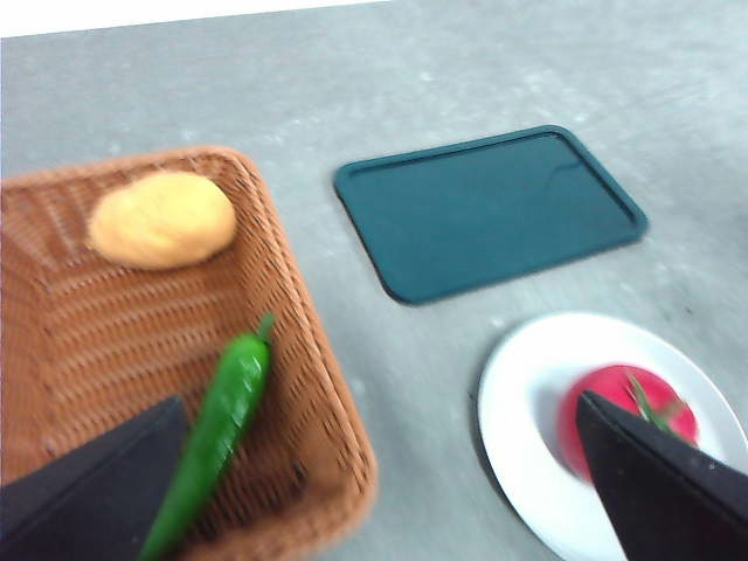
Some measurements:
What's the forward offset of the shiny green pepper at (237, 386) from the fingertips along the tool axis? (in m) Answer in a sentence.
Projected onto the approach axis, the distance from the fingertips to the shiny green pepper at (237, 386) comes to 0.170 metres.

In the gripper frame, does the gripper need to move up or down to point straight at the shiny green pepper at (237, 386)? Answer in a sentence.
To aim directly at the shiny green pepper at (237, 386), the end effector must shift, in its own frame, down.

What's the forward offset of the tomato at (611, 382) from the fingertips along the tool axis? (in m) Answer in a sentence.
Projected onto the approach axis, the distance from the fingertips to the tomato at (611, 382) comes to 0.189 metres.

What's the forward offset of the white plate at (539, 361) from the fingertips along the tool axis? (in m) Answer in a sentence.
Projected onto the approach axis, the distance from the fingertips to the white plate at (539, 361) comes to 0.246 metres.

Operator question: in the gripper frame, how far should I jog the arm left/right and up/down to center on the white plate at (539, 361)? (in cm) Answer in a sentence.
The alignment correction needed for the white plate at (539, 361) in the gripper's own frame is 11.6 centimetres right and 12.5 centimetres down.

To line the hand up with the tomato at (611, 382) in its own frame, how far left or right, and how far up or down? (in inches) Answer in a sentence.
To center the tomato at (611, 382) on the tool axis, the gripper moves 5.7 inches right and 4.2 inches down.

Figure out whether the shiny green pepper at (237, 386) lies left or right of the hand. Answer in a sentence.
With respect to the fingers, the shiny green pepper at (237, 386) is located on the left.

